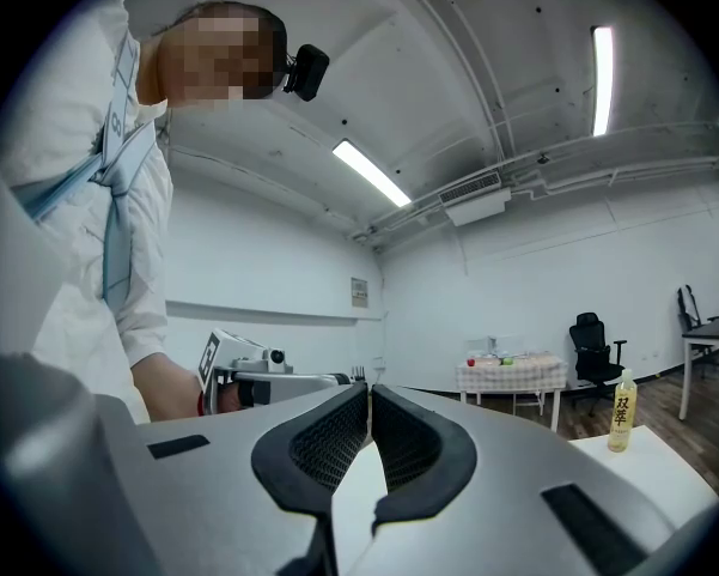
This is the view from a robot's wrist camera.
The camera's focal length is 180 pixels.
Prompt: the depth at the surface at x=493, y=253 in m?
Response: 2.43 metres.

Prompt: What's nearer the camera in this picture, the surface at x=264, y=303 or the surface at x=458, y=296?
Response: The surface at x=264, y=303.

Prompt: does the surface at x=248, y=151 exceed 4 metres in distance from the camera
Return a boolean.
Response: False

